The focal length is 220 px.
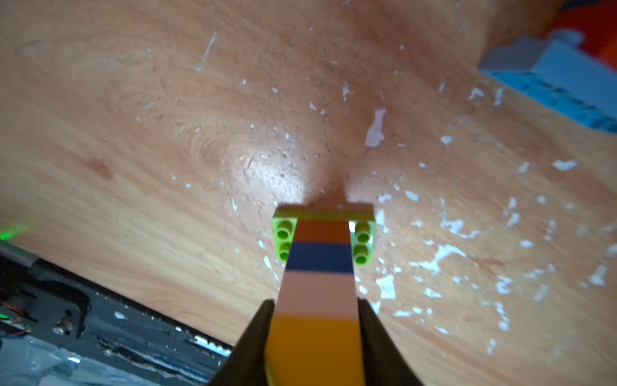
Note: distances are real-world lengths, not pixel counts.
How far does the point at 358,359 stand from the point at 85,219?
0.205 meters

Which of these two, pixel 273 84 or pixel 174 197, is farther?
pixel 174 197

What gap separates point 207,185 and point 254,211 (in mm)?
33

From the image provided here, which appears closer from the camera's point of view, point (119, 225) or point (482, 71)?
point (482, 71)

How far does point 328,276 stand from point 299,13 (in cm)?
11.0

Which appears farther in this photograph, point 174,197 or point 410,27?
point 174,197

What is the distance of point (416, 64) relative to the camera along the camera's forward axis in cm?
10.1

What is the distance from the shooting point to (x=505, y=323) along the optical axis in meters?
0.166

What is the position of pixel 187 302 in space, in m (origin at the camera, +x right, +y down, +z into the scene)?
(-0.108, 0.094, 0.188)

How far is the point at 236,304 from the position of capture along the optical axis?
0.184 m

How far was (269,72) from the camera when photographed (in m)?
0.108

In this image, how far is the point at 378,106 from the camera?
0.110 m

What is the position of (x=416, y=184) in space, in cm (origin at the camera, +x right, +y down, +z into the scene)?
(6.1, -0.1, 12.5)

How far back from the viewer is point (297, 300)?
0.275ft

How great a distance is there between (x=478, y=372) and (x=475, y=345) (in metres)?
0.039

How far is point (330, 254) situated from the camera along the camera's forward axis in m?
0.105

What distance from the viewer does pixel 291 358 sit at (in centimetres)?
6.7
